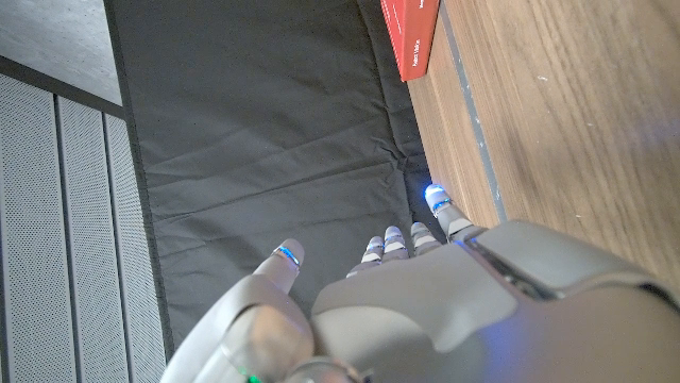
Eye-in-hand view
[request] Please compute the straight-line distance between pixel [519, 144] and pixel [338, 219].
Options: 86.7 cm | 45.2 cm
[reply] 45.2 cm
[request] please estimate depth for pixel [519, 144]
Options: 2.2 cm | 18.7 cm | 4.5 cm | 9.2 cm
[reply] 18.7 cm
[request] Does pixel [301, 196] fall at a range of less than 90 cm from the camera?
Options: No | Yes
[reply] Yes
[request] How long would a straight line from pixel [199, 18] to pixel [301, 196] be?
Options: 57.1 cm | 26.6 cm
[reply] 57.1 cm
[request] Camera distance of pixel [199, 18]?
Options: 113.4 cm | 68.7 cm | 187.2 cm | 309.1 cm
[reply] 68.7 cm
